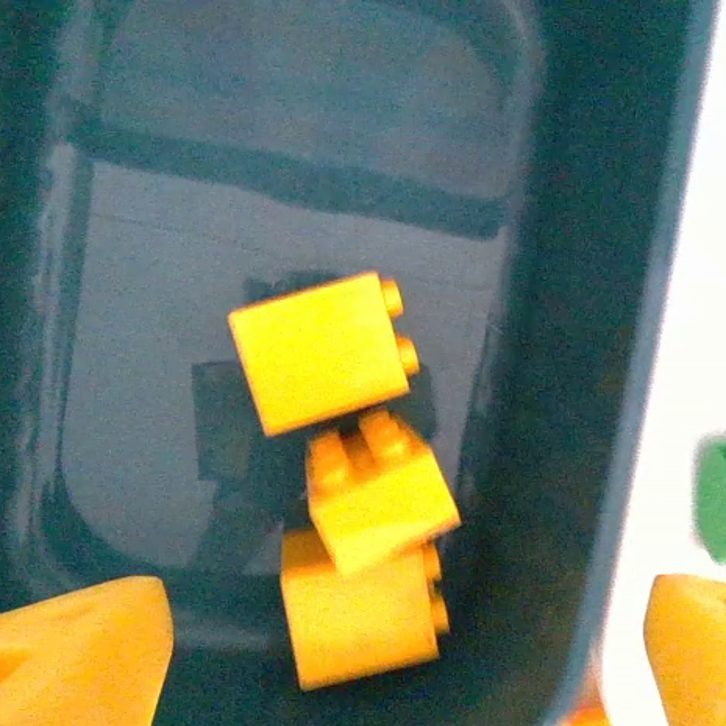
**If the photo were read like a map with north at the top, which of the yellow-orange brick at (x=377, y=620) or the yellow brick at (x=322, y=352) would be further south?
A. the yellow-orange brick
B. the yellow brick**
A

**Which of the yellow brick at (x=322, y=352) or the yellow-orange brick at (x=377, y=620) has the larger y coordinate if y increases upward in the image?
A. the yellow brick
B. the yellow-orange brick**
A

